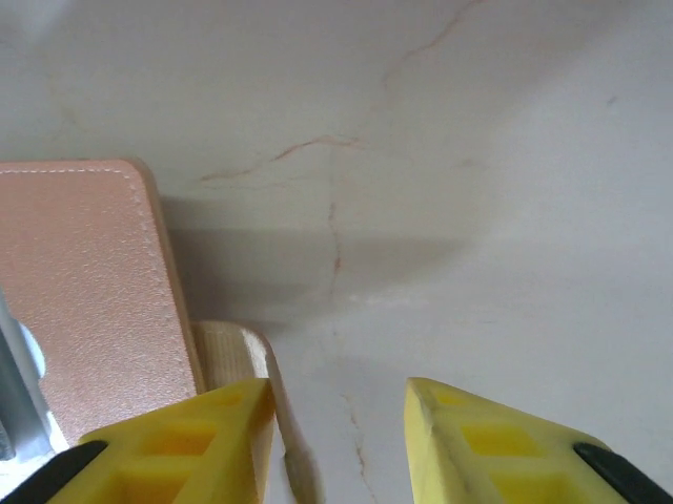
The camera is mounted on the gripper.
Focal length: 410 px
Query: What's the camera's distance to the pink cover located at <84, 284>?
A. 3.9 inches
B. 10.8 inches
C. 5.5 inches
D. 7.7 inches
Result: A
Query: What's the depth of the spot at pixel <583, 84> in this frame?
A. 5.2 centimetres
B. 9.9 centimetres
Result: B
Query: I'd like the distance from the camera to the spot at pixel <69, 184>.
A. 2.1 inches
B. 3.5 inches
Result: B
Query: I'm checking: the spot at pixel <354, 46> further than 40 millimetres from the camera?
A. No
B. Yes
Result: B
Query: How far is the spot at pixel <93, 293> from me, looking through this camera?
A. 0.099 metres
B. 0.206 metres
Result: A
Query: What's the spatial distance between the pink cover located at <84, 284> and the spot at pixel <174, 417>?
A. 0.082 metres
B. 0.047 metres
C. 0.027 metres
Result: B
